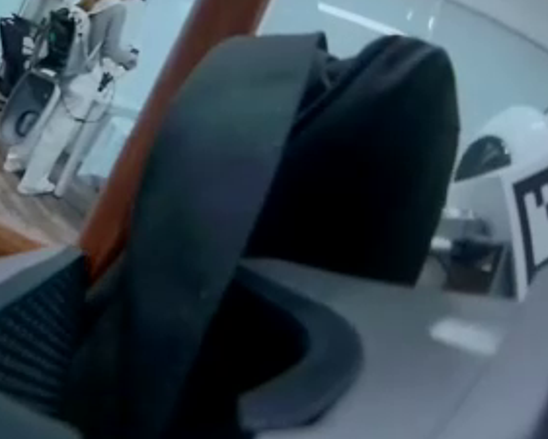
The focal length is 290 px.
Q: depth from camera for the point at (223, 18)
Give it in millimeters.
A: The camera is 111mm from the point at (223, 18).
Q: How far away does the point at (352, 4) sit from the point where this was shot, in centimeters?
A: Looks like 193.5cm.
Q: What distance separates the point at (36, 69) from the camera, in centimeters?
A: I'd say 118.1cm.
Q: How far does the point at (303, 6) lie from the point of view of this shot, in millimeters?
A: It's about 1954mm away.
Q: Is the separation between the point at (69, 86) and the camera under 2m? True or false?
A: true
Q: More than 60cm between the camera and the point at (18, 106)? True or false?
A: true
